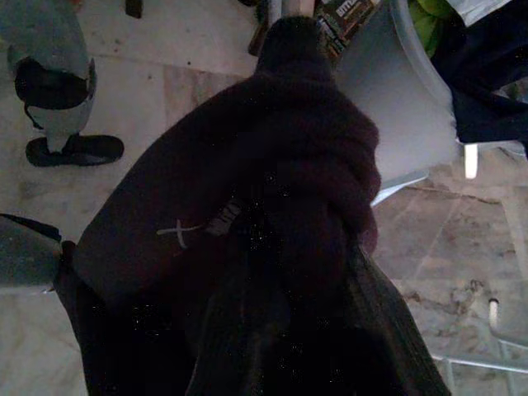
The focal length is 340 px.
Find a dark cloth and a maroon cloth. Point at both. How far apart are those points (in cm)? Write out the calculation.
Dark cloth: pixel (479, 58), depth: about 38.7 cm
Maroon cloth: pixel (281, 132), depth: about 6.8 cm
Difference across the image: about 28.7 cm
Depth difference = 38.7 - 6.8 = 31.9 cm
Total distance = sqrt(difference across the image^2 + depth difference^2) = sqrt(28.7^2 + 31.9^2) = 42.9 cm
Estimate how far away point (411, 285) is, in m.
1.01
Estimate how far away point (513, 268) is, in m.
1.21
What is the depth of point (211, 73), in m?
0.93
